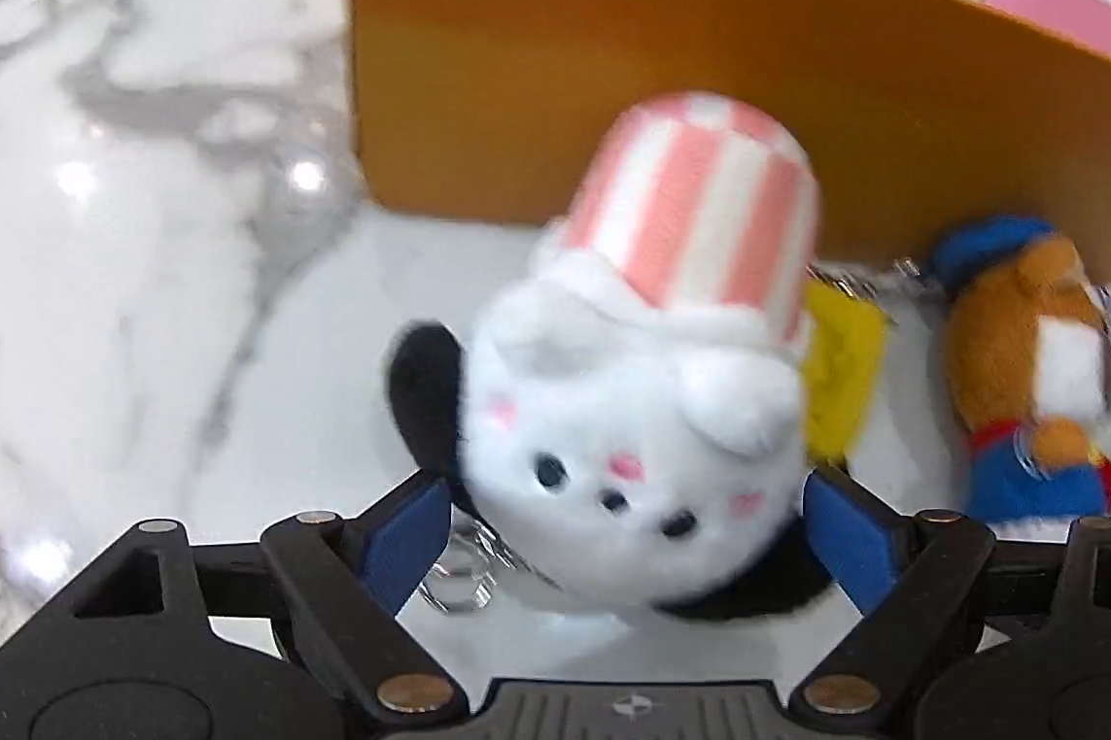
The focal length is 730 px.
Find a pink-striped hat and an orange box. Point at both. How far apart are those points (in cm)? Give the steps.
Pink-striped hat: pixel (694, 202), depth ≈ 13.7 cm
Orange box: pixel (510, 14), depth ≈ 14.2 cm
Offset in the image plane ≈ 5.6 cm
Depth offset = 14.2 - 13.7 = 0.5 cm
Total distance = sqrt(offset in the image plane^2 + depth offset^2) = sqrt(5.6^2 + 0.5^2) = 5.6 cm
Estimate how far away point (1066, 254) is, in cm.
17.9
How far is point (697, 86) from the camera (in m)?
0.163
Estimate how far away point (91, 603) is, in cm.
6.4
